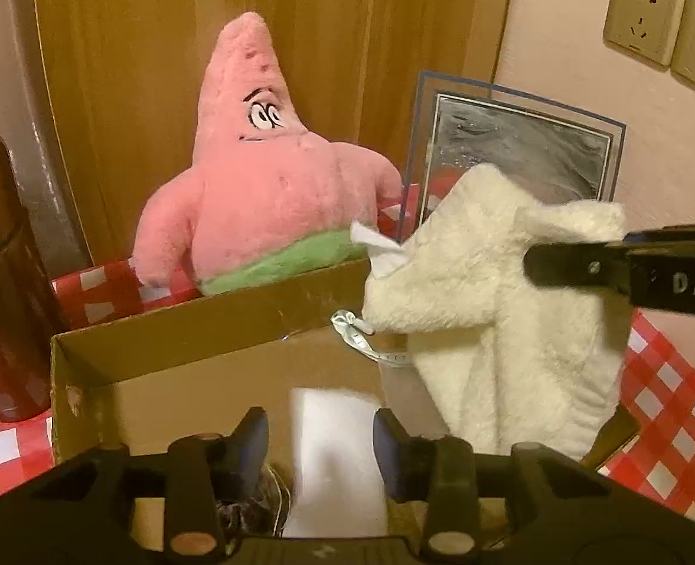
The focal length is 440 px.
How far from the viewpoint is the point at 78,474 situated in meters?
0.073

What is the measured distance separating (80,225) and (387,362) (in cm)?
32.4

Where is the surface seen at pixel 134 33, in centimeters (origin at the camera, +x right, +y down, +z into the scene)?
(-16.6, -20.3, 28.1)

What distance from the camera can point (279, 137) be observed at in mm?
304

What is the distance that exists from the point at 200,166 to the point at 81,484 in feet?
0.856

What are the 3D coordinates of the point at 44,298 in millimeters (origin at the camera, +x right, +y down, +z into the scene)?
(-212, 8, 257)

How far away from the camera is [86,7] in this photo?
0.246m

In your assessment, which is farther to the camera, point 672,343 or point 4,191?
point 672,343

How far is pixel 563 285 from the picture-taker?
174mm

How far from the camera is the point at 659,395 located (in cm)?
32.7

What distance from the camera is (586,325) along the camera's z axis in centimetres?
16.7

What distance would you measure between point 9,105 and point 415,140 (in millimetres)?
1055

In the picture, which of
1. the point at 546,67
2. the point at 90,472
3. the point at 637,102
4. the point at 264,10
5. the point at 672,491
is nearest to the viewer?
the point at 90,472

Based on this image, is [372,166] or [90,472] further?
[372,166]

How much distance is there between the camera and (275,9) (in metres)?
0.331

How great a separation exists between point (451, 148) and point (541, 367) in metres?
0.260

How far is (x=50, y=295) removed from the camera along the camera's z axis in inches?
10.46
